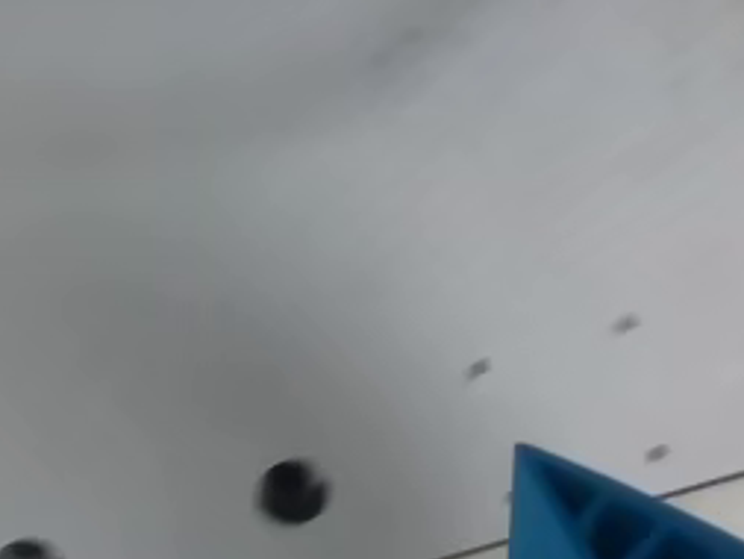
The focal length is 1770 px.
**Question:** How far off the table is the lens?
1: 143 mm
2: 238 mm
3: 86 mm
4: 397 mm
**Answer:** 4: 397 mm

